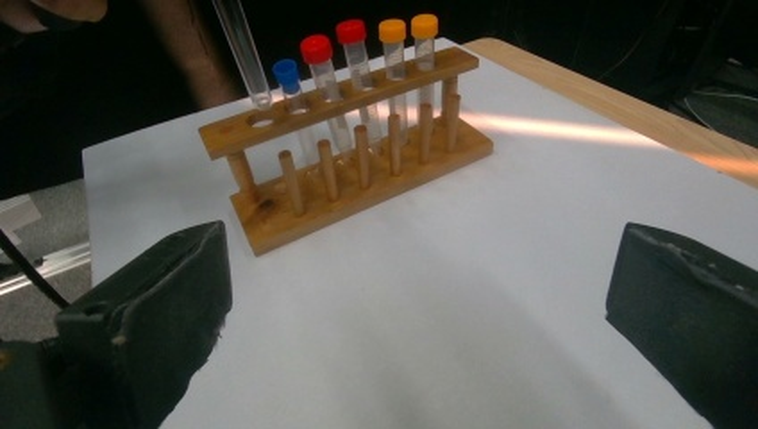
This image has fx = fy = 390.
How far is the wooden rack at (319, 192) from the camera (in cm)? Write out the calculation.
Physical span ≈ 19.6 cm
Edge pixels: (240, 187), (457, 94)
Span in pixels = √((457 - 240)² + (187 - 94)²) = 236 px
Distance = focal length × physical span / span in pixels = 390 × 19.6 / 236 = 32.4 cm
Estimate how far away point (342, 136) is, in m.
0.341
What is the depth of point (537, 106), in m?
0.438
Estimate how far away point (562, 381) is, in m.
0.224
